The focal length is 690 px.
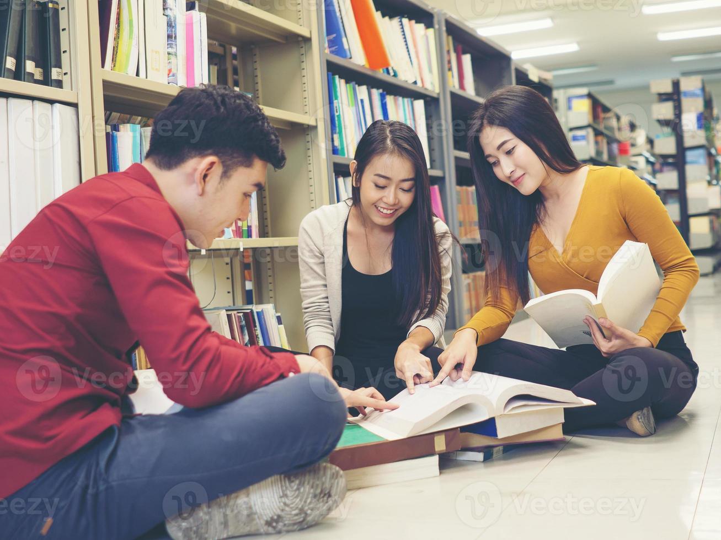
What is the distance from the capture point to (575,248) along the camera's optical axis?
1.67 m

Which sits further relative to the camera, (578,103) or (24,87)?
(578,103)

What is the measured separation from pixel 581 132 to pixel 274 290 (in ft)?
14.9

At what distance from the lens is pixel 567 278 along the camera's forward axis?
66.8 inches

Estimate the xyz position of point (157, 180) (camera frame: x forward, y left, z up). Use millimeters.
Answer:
(1043, 304, 134)

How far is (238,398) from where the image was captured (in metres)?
1.01

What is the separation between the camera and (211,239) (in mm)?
1096

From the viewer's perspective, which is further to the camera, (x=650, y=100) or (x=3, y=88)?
(x=650, y=100)

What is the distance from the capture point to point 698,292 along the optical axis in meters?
5.35

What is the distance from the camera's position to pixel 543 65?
944 centimetres

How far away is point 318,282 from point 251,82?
3.33ft

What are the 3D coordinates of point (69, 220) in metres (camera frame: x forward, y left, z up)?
(0.94, 0.39, 0.07)

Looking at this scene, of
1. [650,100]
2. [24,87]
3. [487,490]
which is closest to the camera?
[487,490]

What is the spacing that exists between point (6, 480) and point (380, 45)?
2.12m

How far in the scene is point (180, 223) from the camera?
1046mm

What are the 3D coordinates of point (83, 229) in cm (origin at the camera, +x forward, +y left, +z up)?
(93, 37, 5)

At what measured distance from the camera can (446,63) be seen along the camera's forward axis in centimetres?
331

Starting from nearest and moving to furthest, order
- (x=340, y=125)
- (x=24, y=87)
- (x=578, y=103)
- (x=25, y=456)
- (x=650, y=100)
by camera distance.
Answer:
(x=25, y=456)
(x=24, y=87)
(x=340, y=125)
(x=578, y=103)
(x=650, y=100)

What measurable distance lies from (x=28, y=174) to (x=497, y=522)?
1.14m

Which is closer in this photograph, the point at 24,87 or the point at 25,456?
the point at 25,456

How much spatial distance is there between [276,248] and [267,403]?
1.44m

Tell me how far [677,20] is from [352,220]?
289 inches

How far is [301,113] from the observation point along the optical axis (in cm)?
236
